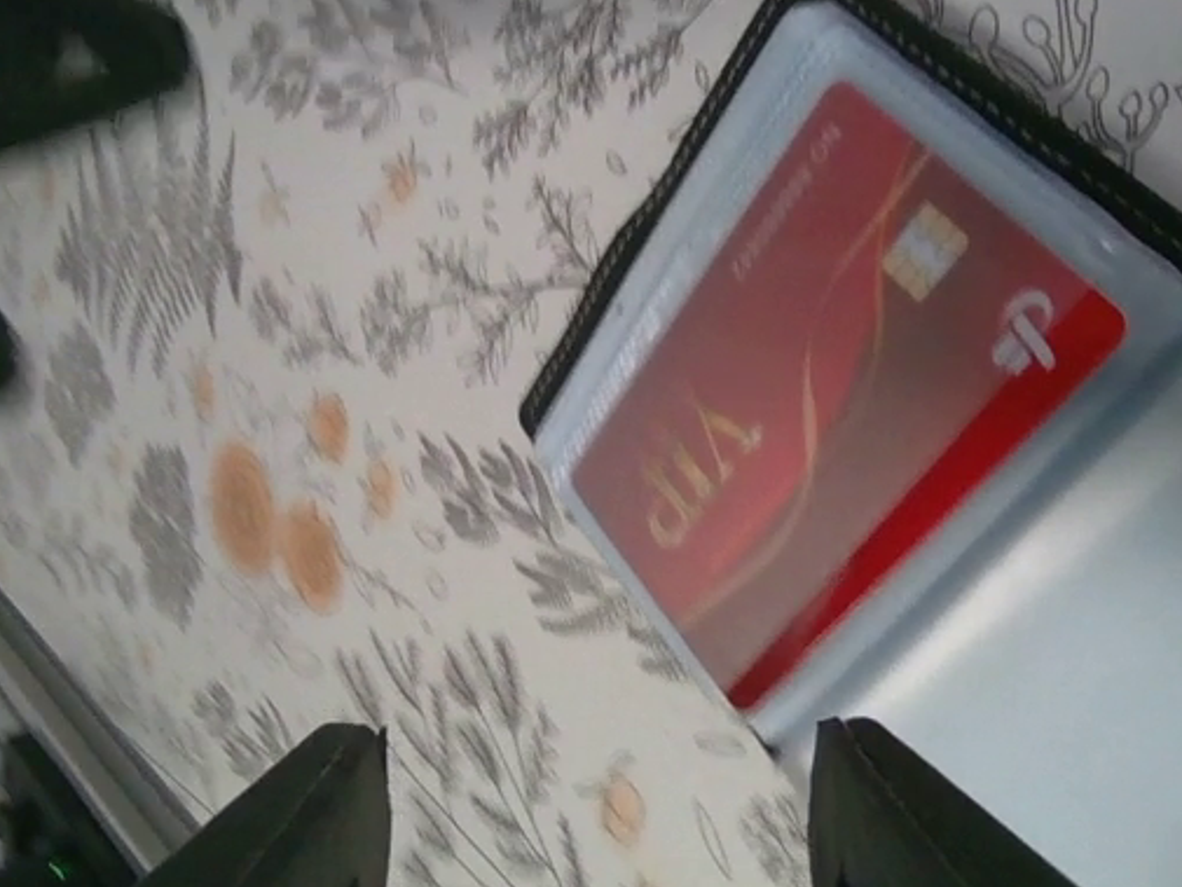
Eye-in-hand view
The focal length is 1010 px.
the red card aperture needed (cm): 5
